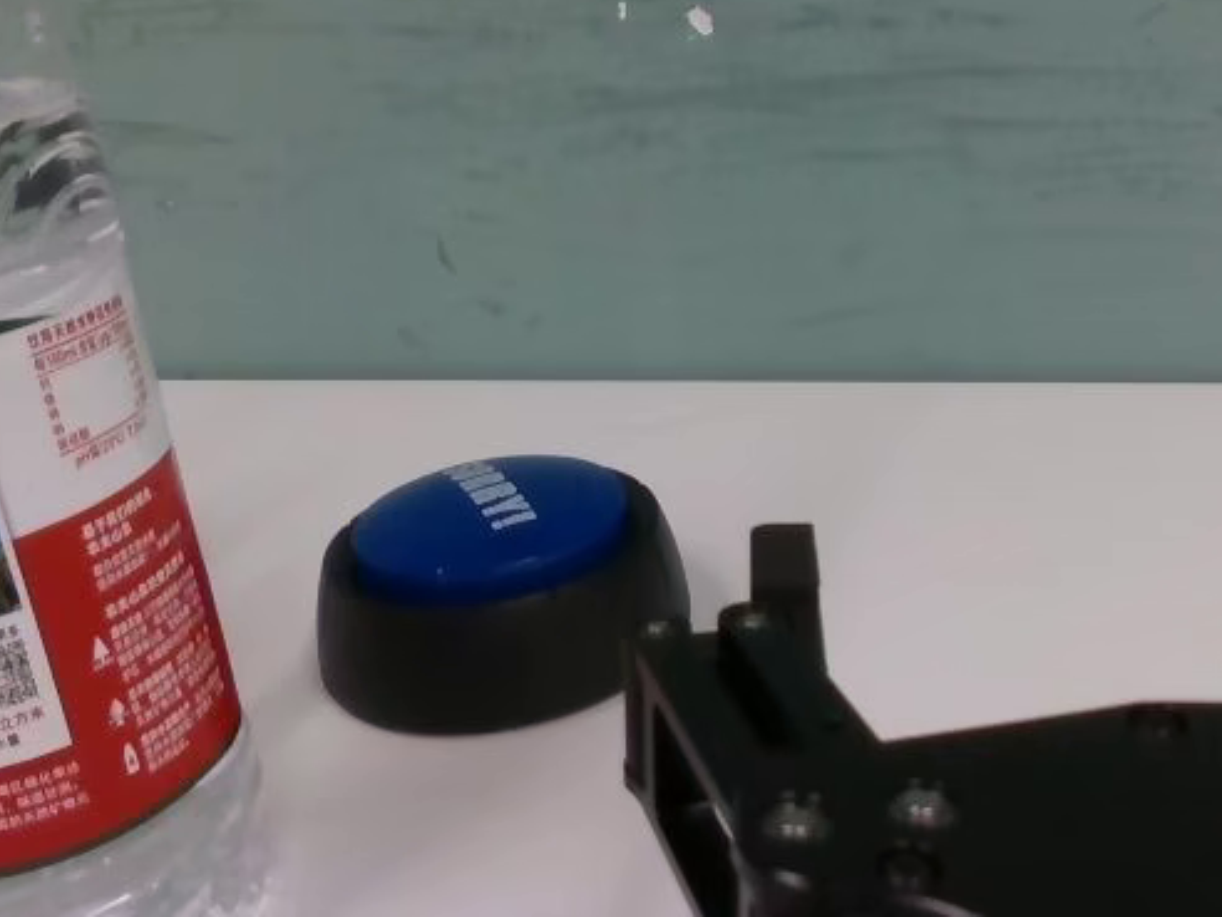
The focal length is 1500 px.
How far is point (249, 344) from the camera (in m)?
0.573
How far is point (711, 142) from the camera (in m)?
0.495
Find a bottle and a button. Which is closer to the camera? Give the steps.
Bottle: pixel (70, 567), depth ≈ 22.9 cm
Button: pixel (497, 557), depth ≈ 32.5 cm
Compare the depths: 22.9 < 32.5
Answer: bottle
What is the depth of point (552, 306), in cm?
53.2
